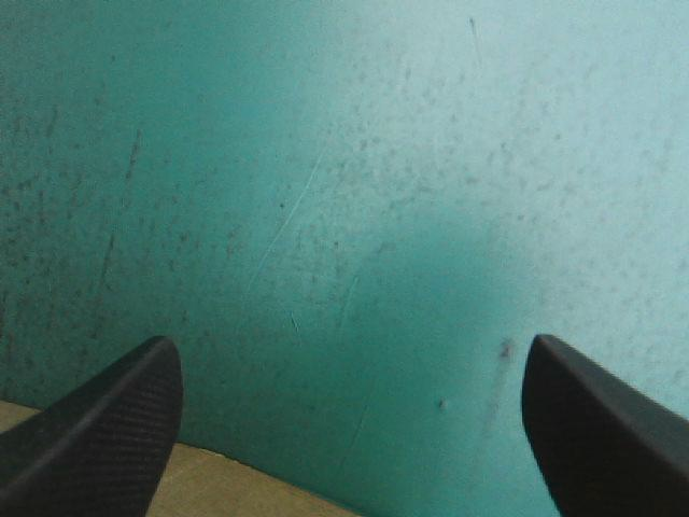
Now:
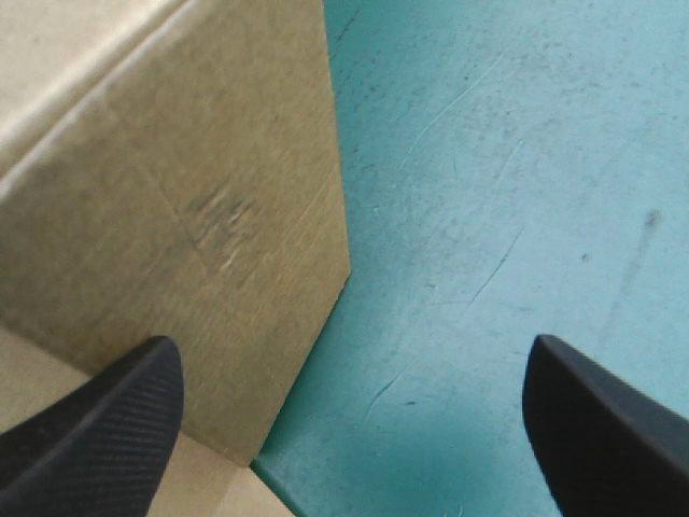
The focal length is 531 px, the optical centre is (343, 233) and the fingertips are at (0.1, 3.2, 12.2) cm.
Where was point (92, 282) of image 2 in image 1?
out of view
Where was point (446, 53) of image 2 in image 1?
[253, 177]
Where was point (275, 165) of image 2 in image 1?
out of view
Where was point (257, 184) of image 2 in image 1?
out of view
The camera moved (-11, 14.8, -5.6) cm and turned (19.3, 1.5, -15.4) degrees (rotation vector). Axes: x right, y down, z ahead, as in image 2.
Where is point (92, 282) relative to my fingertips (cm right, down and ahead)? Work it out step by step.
In image 1: out of view, so can't triangulate
Depth ≈ 9.5 cm
Right of the camera = (x - centre x) * depth / focal length = (92 - 343) * 9.5 / 531 = -4.5 cm
Down from the camera = (y - centre y) * depth / focal length = (282 - 233) * 9.5 / 531 = 0.9 cm
Offset = (right, down, depth) - fingertips = (-4.5, 0.9, 9.5) - (0.1, 3.2, 12.2) = (-4.6, -2.3, -2.7) cm
Is that point where the fingertips would close? no
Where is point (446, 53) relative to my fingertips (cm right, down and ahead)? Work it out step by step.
In image 1: (253, 177)
Lens distortion: small
Without the rotation = (253, 177) rotated by (-19.3, -1.5, 15.4) degrees = (231, 332)
Parallax in y = 332 - 53 = 279 px
Pixels from centre = 332 - 233 = 99 px
Depth = (focal length * move down - pixels from centre * move ahead) / parallax = (531 * 14.8 - 99 * (-5.6)) / 279 = (7858.8 - (-554.4)) / 279 = 8413.2 / 279 = 30.2 cm
Right of the camera = (x - centre x) * depth / focal length = (446 - 343) * 30.2 / 531 = 5.9 cm
Down from the camera = (y - centre y) * depth / focal length = (53 - 233) * 30.2 / 531 = -10.2 cm
Offset = (right, down, depth) - fingertips = (5.9, -10.2, 30.2) - (0.1, 3.2, 12.2) = (5.8, -13.4, 18.0) cm
Is that point where the fingertips would close? no
